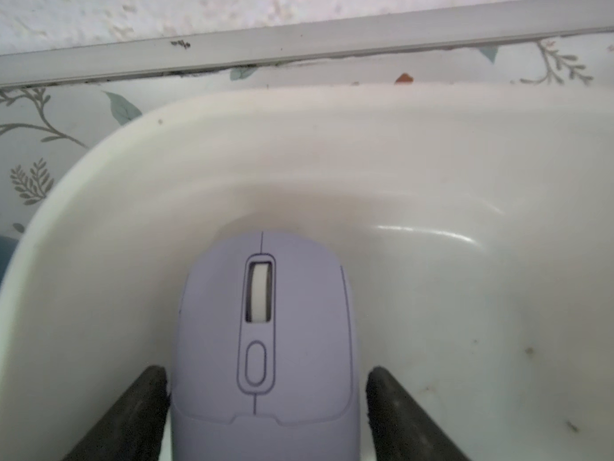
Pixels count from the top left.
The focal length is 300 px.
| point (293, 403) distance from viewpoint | 8 centimeters |
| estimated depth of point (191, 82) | 15 centimeters |
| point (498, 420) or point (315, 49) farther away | point (315, 49) |
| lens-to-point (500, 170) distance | 10 centimeters |
